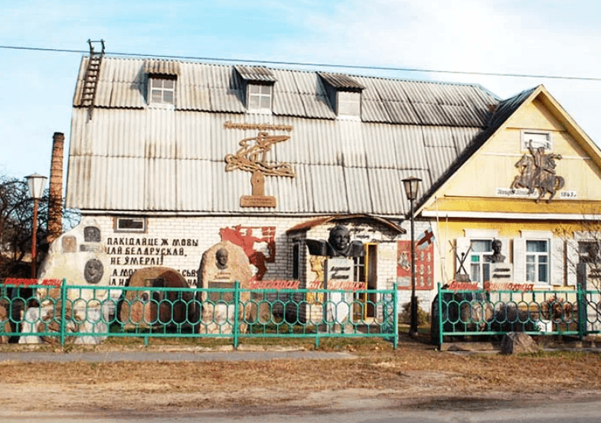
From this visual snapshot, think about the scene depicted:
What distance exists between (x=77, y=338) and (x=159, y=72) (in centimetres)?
1165

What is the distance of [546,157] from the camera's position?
2525cm

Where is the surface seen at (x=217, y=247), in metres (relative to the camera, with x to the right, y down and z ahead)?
(-2.06, 0.88, 18.53)

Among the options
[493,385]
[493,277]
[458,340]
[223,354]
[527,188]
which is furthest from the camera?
[527,188]

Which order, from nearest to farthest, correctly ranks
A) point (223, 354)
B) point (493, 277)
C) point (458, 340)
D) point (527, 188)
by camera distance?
point (223, 354) < point (458, 340) < point (493, 277) < point (527, 188)

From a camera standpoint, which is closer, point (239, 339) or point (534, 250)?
point (239, 339)

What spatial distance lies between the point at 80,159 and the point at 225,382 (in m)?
13.2

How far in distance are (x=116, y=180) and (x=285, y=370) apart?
38.4 feet

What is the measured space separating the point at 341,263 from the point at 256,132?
26.6 feet

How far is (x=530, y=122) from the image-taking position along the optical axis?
25.3m

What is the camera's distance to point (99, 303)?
50.9 feet

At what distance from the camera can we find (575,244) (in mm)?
24828

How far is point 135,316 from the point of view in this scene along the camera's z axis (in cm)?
1930

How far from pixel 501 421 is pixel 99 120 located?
17.7 meters

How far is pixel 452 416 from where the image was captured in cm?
902

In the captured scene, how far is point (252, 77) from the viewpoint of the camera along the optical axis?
2508 centimetres

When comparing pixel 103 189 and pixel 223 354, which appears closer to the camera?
pixel 223 354

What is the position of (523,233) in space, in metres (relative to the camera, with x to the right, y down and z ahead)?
(7.33, 0.72, 24.72)

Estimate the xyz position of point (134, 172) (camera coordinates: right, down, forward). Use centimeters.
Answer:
(-499, -118, 2258)

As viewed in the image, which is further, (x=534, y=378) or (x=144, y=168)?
(x=144, y=168)

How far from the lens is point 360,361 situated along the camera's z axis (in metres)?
13.7

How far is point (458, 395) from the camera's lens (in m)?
10.4

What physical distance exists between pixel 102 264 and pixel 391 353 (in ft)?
22.6
